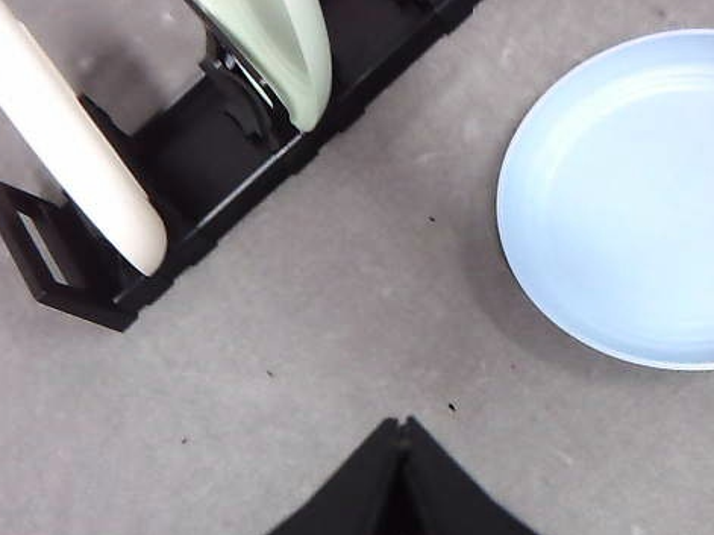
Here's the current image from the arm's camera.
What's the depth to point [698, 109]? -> ~40.0 centimetres
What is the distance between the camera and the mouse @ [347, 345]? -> I don't see the mouse anywhere in the frame.
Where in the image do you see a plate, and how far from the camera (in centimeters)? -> [684, 194], 38.7 centimetres
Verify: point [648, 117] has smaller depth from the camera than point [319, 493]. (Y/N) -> N
